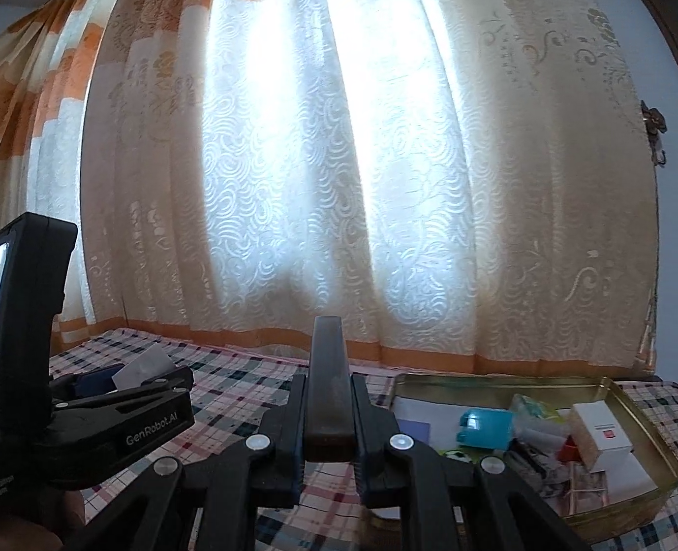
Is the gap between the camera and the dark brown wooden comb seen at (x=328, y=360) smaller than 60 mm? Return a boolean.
false
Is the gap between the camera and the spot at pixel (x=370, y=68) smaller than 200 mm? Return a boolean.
false
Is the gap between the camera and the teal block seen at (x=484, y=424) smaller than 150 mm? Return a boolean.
false
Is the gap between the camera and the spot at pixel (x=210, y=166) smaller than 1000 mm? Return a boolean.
true
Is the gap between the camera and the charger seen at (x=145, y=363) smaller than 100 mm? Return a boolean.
false
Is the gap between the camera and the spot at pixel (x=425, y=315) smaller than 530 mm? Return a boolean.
true
